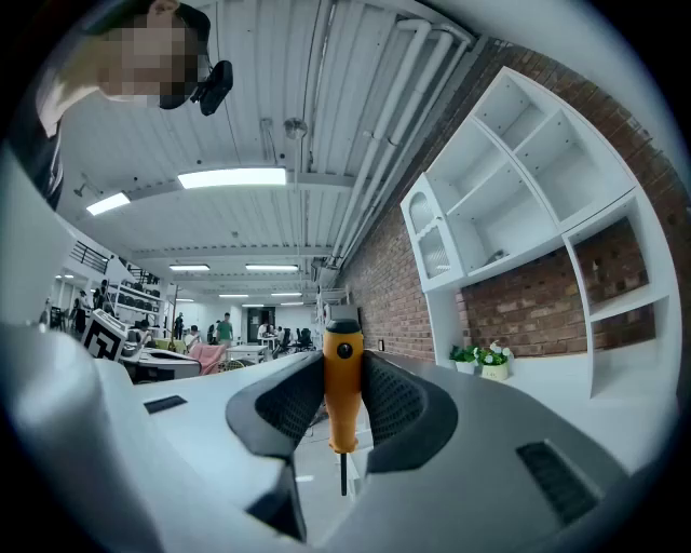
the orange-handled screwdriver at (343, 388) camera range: 0.3 feet
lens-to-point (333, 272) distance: 13.9 feet
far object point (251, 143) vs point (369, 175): Point (369, 175)
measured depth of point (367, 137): 4.7 feet
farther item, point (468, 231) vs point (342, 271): Point (342, 271)
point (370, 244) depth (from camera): 7.9 feet
